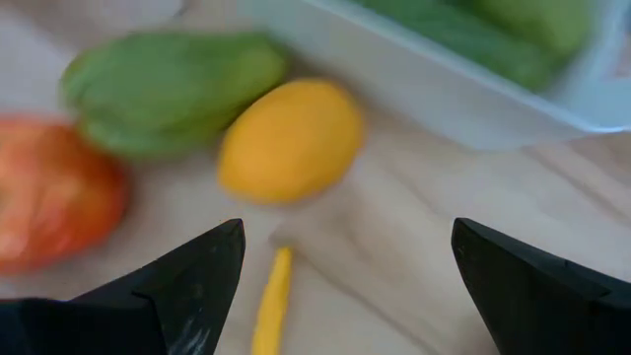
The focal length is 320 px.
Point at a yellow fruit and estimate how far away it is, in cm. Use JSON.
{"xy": [291, 139], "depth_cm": 14.5}
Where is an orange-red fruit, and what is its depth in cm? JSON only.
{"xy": [49, 192], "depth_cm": 13.6}
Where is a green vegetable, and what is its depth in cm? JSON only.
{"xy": [173, 83], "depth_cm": 13.7}
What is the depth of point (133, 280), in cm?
6.4
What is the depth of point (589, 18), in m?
0.155
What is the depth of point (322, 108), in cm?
14.8
